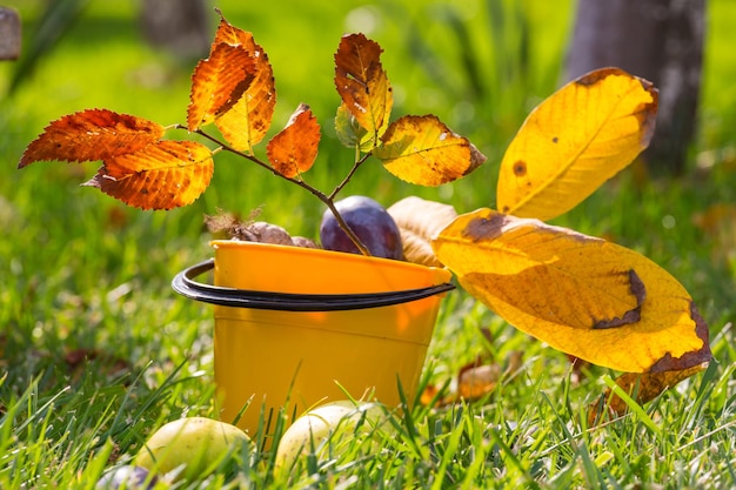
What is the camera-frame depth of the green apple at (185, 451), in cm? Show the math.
Edge pixels: (134, 462), (249, 439)
Physical span across the view ≈ 4.7 cm
Span in the image = √((249 − 134)² + (462 − 439)²) = 117 px
Focal length ≈ 3140 px
Depth = focal length × physical span ÷ span in the image = 3140 × 4.7 ÷ 117 = 126.1 cm
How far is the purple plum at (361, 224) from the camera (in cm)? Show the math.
Edge pixels: (319, 231), (399, 231)
Physical span across the view ≈ 3.5 cm
Span in the image = 399 − 319 = 80 px
Depth = focal length × physical span ÷ span in the image = 3140 × 3.5 ÷ 80 = 137.4 cm
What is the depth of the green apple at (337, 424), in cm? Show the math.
Edge pixels: (275, 460), (385, 411)
Physical span across the view ≈ 4.9 cm
Span in the image = √((385 − 275)² + (460 − 411)²) = 120 px
Depth = focal length × physical span ÷ span in the image = 3140 × 4.9 ÷ 120 = 128.2 cm
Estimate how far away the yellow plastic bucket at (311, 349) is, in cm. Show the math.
Edge pixels: (172, 285), (452, 285)
Physical span across the view ≈ 11.9 cm
Span in the image = 452 − 172 = 280 px
Depth = focal length × physical span ÷ span in the image = 3140 × 11.9 ÷ 280 = 133.4 cm
